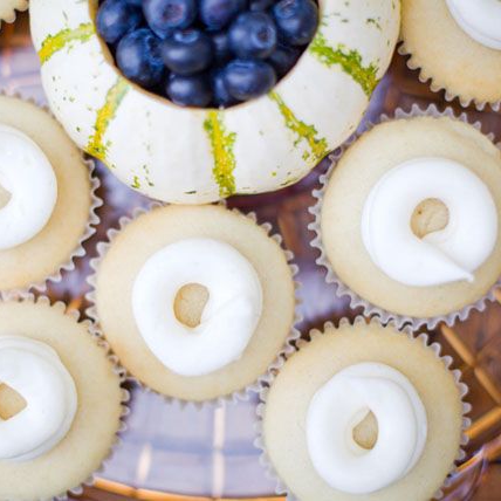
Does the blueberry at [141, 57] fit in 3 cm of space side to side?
yes
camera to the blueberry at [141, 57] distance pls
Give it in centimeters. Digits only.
36.5
